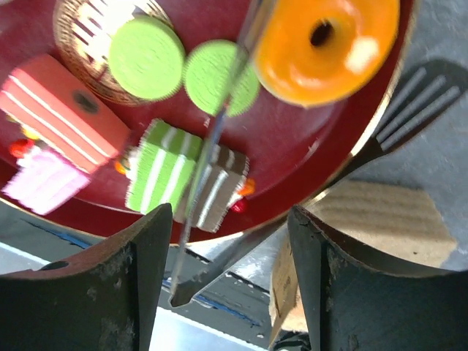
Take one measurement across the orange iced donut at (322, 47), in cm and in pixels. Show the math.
Real size ≈ 6.1 cm
Opposite edges: (256, 53), (388, 53)
Size in the image = 388 − 256 = 132 px
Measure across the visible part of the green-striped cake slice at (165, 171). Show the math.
Real size ≈ 3.4 cm
Opposite edges: (137, 161), (189, 180)
Size in the image = √((189 − 137)² + (180 − 161)²) = 55 px
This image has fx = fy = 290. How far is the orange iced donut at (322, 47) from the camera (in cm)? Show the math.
Distance = focal length × real size / size in the image = 290 × 6.1 / 132 = 13.4 cm
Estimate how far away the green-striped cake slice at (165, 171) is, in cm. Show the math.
Distance = focal length × real size / size in the image = 290 × 3.4 / 55 = 17.9 cm
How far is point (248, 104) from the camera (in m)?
0.169
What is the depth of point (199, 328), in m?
0.395
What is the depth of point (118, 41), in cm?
15.3
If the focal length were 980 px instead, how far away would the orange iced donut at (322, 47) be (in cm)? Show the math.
Distance = focal length × real size / size in the image = 980 × 6.1 / 132 = 45.3 cm
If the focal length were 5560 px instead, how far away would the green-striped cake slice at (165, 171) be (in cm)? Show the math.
Distance = focal length × real size / size in the image = 5560 × 3.4 / 55 = 343.7 cm
